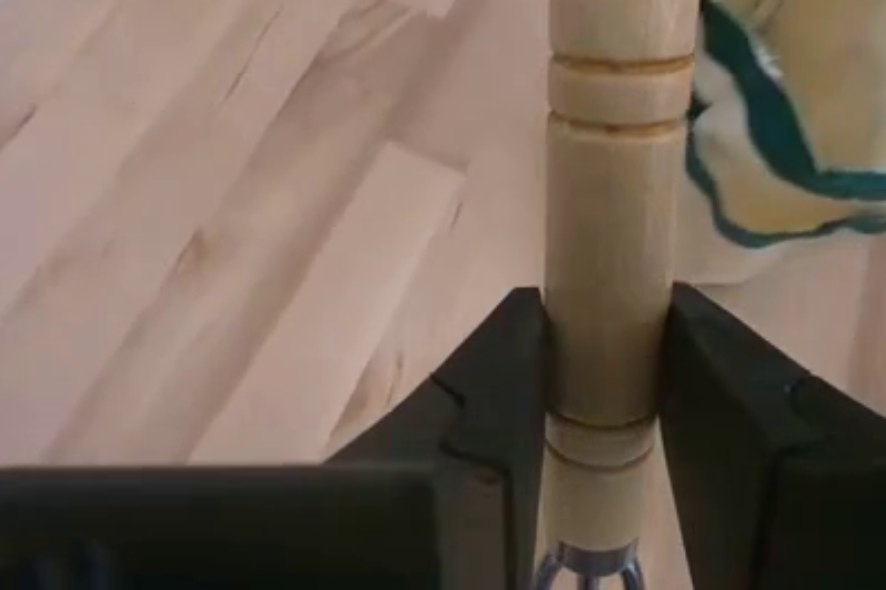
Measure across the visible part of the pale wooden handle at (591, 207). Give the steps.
Real span ≈ 1.6 cm
Opposite edges: (547, 204), (672, 213)
Span in pixels = √((672 - 547)² + (213 - 204)²) = 125 px
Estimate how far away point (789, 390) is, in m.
0.072
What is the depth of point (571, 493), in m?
0.100
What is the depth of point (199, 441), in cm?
27.4
